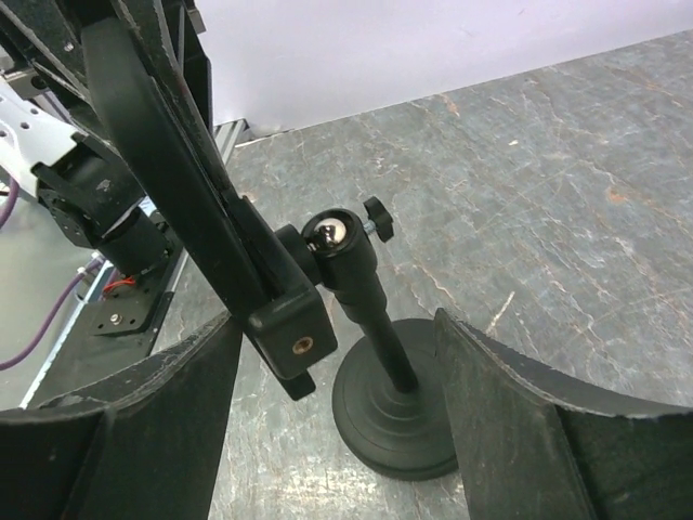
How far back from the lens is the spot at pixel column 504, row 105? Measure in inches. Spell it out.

twenty inches

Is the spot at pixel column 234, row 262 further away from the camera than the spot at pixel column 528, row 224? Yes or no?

no

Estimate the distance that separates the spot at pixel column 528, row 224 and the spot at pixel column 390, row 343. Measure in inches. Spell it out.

eight inches

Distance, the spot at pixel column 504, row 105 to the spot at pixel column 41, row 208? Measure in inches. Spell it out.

twenty-seven inches

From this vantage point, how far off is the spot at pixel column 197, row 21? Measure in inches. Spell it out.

seven inches

